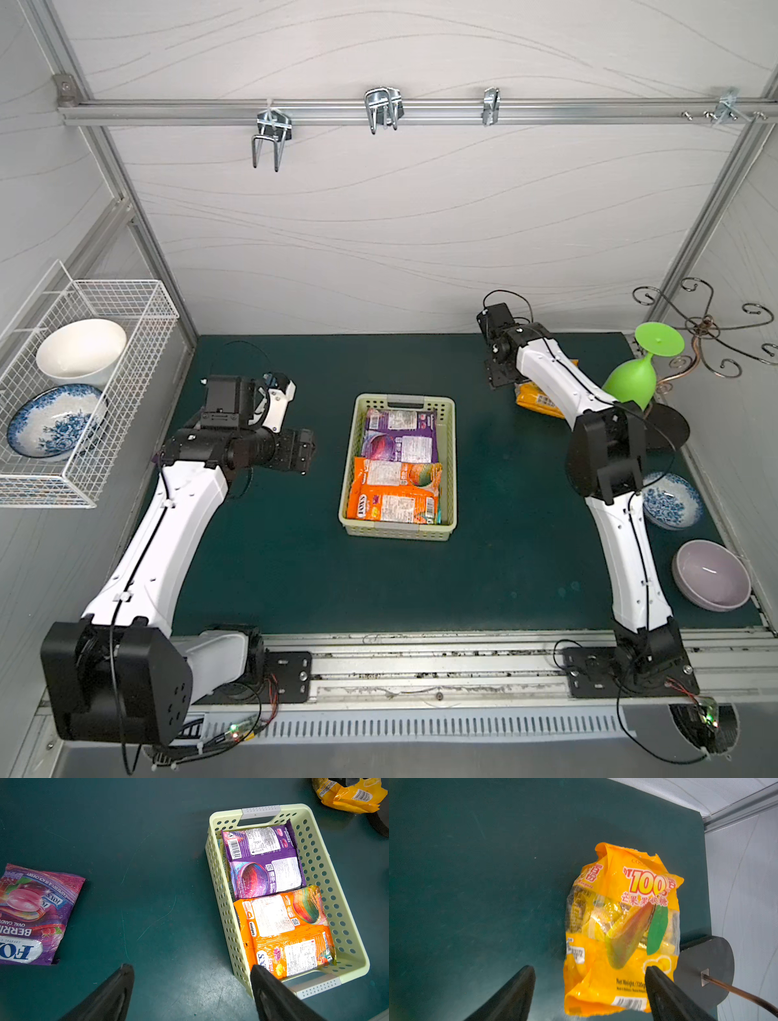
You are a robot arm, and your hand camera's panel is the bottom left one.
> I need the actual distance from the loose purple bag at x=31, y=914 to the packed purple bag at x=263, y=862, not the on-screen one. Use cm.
40.0
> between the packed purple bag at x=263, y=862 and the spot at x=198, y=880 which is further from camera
spot at x=198, y=880
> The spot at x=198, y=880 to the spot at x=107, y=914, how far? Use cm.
19.0
